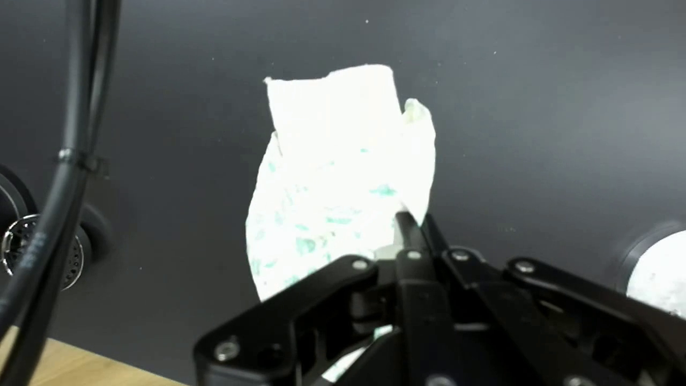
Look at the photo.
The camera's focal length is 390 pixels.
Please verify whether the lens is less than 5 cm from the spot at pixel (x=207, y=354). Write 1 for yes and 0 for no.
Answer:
0
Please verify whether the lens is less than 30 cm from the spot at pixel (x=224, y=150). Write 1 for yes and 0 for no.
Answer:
0
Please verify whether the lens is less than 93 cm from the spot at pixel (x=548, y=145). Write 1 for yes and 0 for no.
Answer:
1
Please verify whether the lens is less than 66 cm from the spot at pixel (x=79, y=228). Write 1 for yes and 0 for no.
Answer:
1
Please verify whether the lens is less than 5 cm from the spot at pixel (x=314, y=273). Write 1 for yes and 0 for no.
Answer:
0
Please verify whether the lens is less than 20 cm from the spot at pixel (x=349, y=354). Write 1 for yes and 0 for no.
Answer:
1
